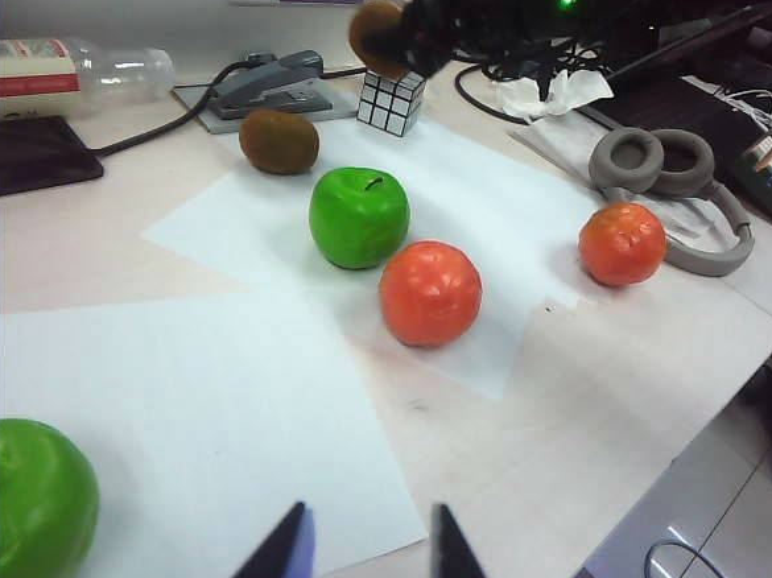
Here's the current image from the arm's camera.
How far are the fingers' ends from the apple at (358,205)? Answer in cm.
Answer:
36.8 cm.
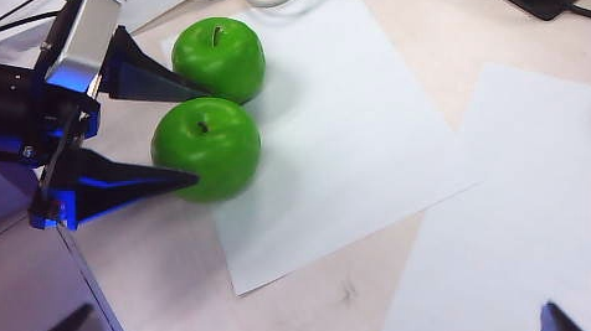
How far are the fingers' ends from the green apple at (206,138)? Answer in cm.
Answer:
34.3 cm.
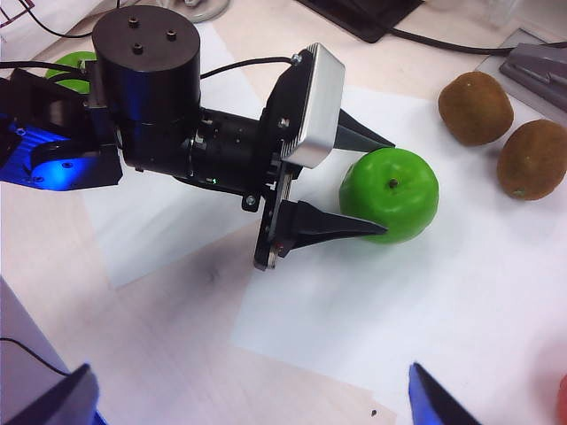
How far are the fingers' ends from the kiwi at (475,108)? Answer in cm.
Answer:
35.5 cm.
